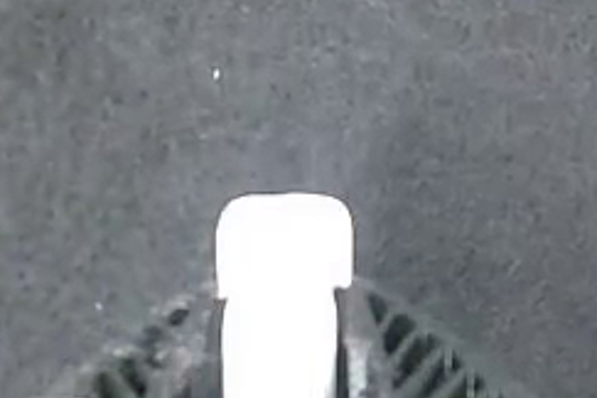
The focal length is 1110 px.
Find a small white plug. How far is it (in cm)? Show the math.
Location: (281, 278)
Opposite edges: (222, 348), (335, 348)
Span in pixels = 335 − 222 = 113 px
Physical span ≈ 1.3 cm
Depth = focal length × physical span ÷ span in pixels = 1110 × 1.3 ÷ 113 = 12.8 cm
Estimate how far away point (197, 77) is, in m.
0.162
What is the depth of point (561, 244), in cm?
16.8
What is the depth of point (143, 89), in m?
0.161
